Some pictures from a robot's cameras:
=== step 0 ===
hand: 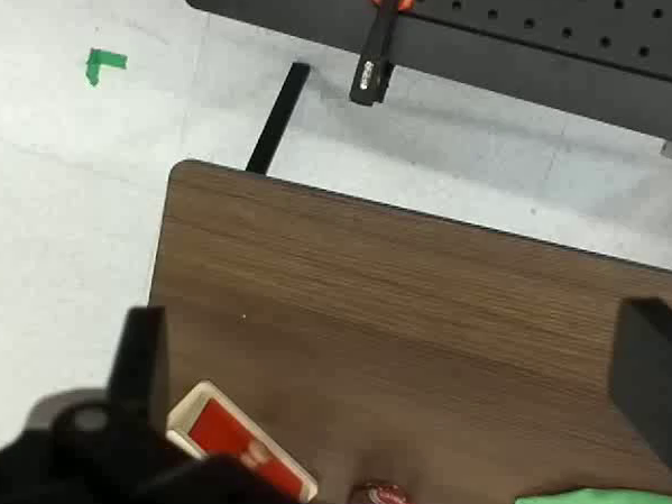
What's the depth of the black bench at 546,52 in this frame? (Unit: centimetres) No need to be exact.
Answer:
59
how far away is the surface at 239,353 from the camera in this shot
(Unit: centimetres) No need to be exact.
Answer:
76
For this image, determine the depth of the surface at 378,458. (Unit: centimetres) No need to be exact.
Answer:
76
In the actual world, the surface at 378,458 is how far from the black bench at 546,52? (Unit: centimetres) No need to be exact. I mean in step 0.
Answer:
38
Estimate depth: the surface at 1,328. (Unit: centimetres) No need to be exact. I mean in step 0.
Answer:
163
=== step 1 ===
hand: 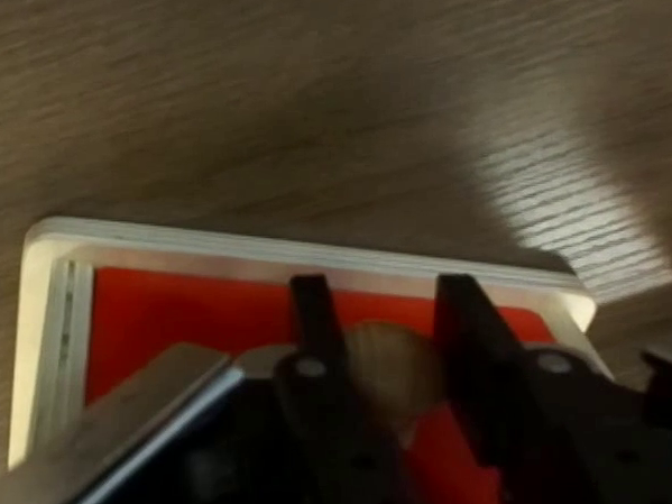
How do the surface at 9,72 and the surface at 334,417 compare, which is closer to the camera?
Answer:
surface at 334,417
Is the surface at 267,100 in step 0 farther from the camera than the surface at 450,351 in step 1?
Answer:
yes
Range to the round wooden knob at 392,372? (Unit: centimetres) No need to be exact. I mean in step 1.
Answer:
16
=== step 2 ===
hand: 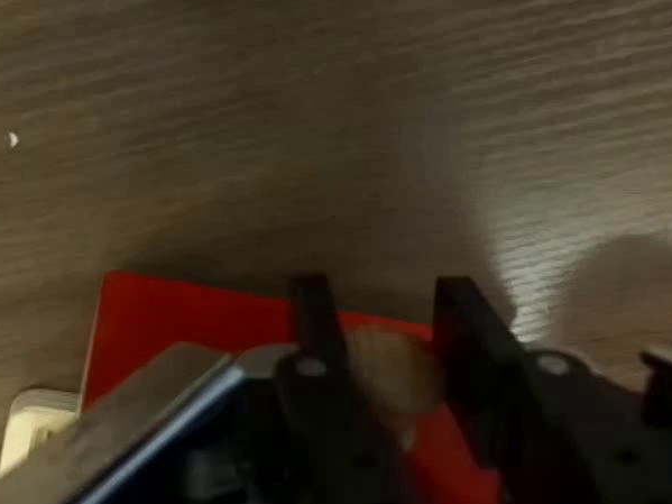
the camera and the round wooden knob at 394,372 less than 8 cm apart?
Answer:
no
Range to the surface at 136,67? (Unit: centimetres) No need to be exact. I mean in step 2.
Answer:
18
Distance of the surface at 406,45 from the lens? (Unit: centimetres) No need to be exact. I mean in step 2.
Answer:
18
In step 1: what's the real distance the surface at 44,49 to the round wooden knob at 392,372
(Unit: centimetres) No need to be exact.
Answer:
10
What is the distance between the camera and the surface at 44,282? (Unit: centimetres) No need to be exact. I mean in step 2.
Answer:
20
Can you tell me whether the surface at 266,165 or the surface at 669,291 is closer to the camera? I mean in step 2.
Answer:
surface at 266,165
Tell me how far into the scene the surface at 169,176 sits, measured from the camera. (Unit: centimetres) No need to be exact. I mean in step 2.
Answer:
19
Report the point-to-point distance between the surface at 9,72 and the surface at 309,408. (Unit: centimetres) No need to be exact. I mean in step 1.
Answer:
11
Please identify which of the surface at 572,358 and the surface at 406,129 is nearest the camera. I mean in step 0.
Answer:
surface at 572,358
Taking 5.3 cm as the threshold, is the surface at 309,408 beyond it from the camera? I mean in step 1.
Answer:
yes
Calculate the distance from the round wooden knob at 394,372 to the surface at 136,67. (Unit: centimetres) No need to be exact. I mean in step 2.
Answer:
9
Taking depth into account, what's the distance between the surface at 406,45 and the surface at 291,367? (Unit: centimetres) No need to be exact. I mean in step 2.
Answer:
9
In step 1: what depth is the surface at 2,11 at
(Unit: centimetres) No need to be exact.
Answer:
16
